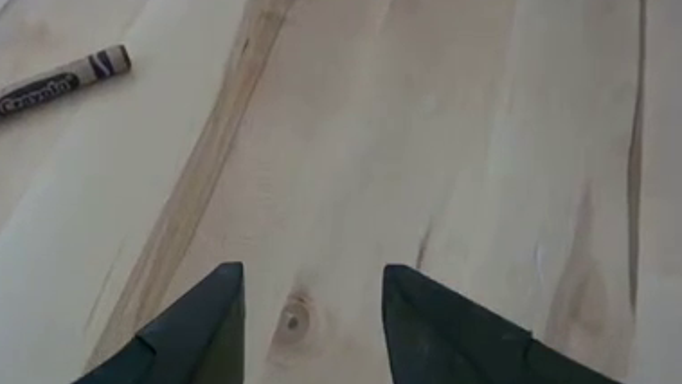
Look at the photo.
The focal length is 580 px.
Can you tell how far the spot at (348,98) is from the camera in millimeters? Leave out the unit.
195
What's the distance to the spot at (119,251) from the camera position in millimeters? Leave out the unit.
162
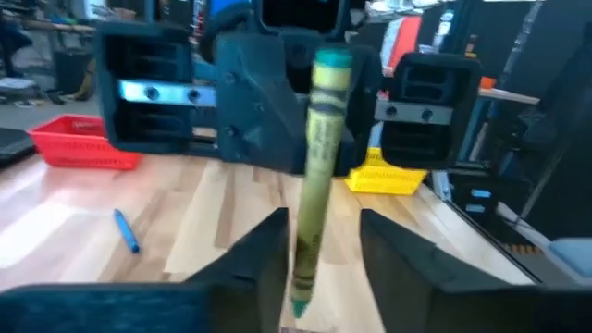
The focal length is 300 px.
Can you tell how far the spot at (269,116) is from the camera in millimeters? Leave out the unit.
101
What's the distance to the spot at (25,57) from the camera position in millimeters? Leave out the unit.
3607
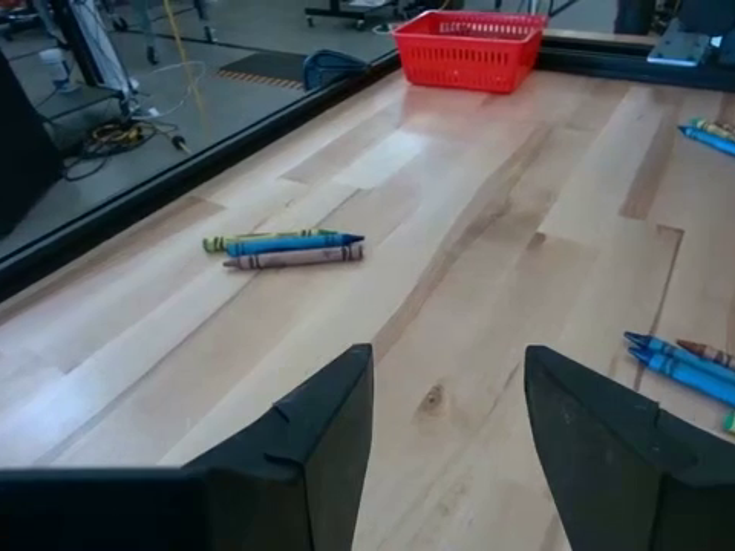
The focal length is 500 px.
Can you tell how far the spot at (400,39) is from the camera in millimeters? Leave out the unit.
542
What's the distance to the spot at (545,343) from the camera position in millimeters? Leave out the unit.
254
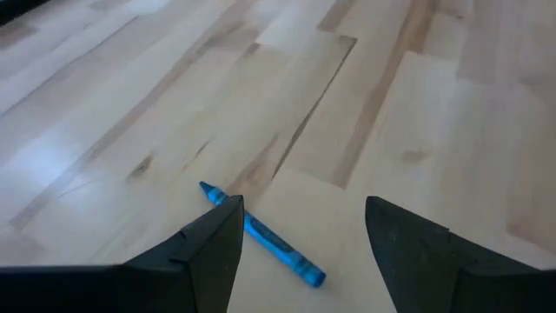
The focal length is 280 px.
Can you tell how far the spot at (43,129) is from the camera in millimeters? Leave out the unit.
214
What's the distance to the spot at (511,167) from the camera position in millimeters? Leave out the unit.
175
